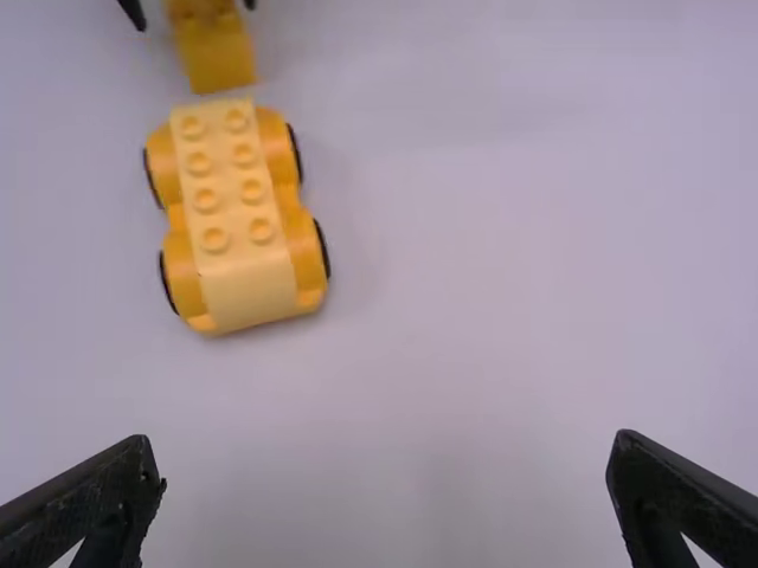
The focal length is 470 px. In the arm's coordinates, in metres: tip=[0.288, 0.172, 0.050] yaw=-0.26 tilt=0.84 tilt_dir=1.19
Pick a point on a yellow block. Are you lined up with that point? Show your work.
Yellow block: pixel (218, 60)
Spot straight below the gripper: (352, 466)
Gap right in the image ≈ -0.069 m
Gap up in the image ≈ 0.177 m
Image right, in the arm's axes = (cos(yaw), sin(yaw)) = (cos(-0.26), sin(-0.26)) = (0.966, -0.257)
Image up, in the arm's axes = (-sin(yaw), cos(yaw)) = (0.257, 0.966)
Move = gap right · image right + gap up · image up = -0.069 · (0.966, -0.257) + 0.177 · (0.257, 0.966) = (-0.021, 0.189) m
Target = tip + move = (0.288, 0.172) + (-0.021, 0.189) = (0.267, 0.361) m
Length of the move = √((-0.021)² + 0.189²) = 0.190 m
Lined up (within 0.02 m)? 0.190 ≥ 0.02, so no
